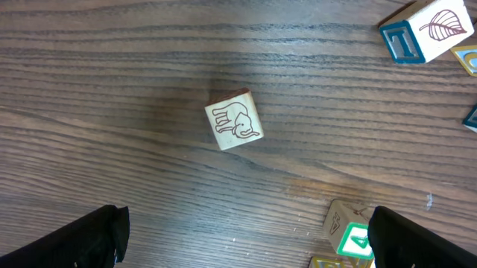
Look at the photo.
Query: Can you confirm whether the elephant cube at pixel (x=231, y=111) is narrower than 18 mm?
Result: no
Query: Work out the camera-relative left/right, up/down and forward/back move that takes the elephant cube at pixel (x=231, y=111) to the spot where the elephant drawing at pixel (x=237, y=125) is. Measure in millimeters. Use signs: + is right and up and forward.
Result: [4, -9, 2]
